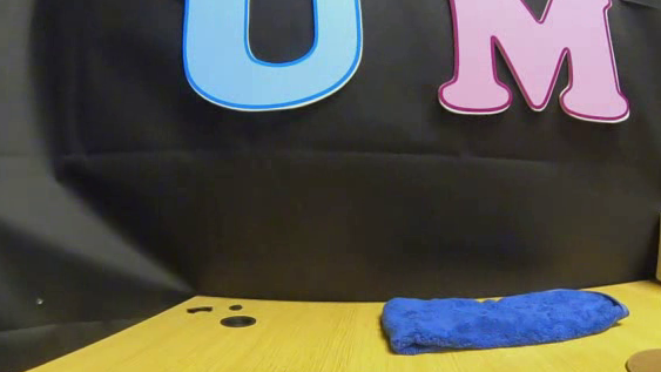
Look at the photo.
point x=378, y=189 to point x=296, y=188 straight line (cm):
13
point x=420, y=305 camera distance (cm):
54
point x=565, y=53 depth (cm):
52
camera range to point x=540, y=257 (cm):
57
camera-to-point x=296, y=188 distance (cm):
60
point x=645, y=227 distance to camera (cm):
53
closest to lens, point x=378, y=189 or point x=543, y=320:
point x=543, y=320
